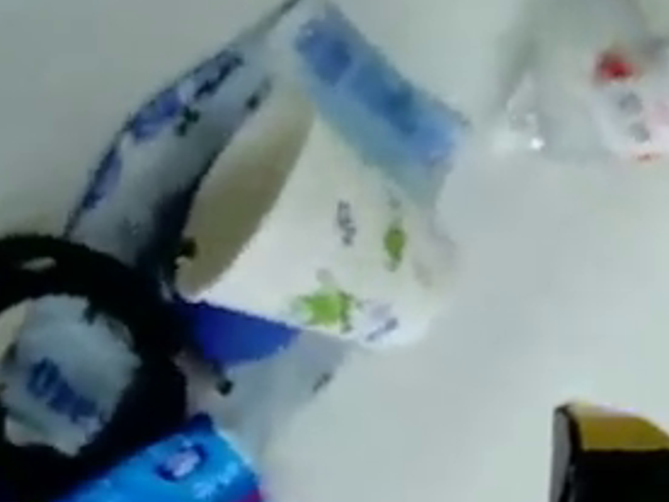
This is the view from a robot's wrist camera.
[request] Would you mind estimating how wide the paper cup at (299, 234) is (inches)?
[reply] 2.2in.
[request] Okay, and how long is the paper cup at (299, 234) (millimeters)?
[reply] 96mm.
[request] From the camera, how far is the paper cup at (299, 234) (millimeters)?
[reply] 138mm.
